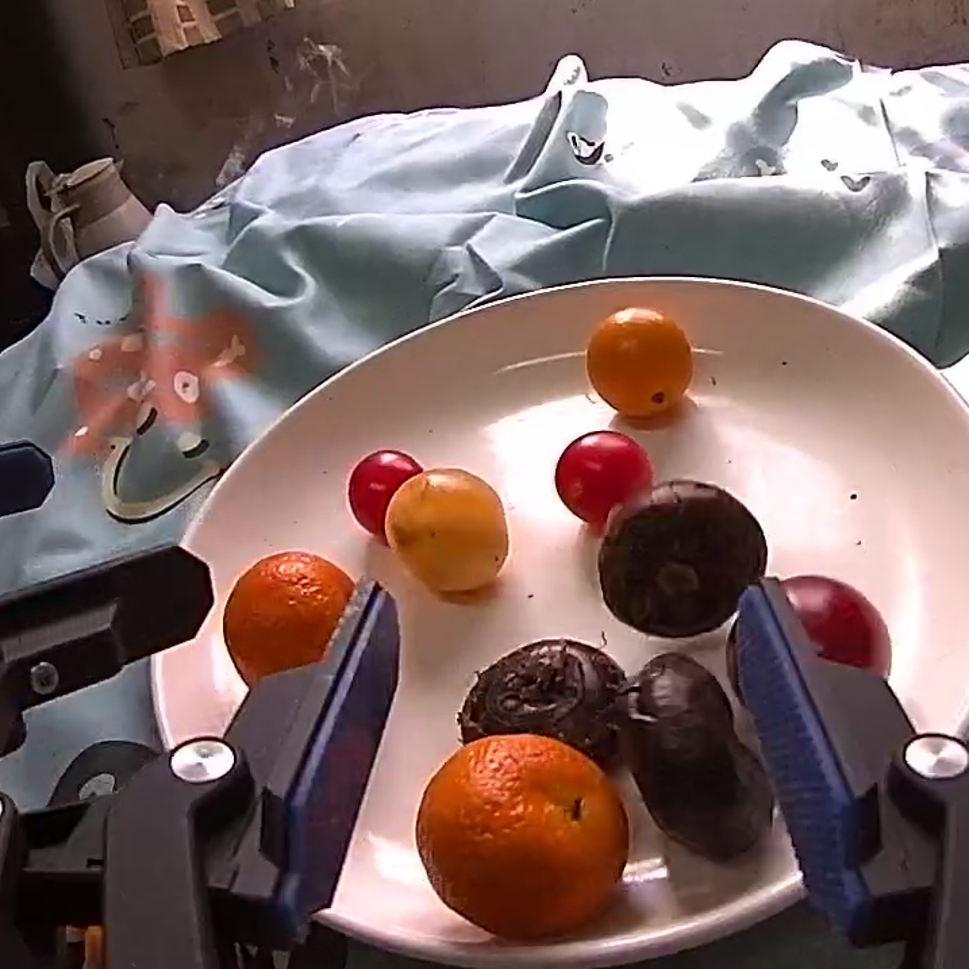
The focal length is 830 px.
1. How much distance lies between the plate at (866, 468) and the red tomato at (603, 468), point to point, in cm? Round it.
8 cm
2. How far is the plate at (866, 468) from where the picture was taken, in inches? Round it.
10 in
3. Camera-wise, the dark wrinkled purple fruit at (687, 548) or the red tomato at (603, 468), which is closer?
the dark wrinkled purple fruit
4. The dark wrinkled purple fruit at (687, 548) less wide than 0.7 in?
no
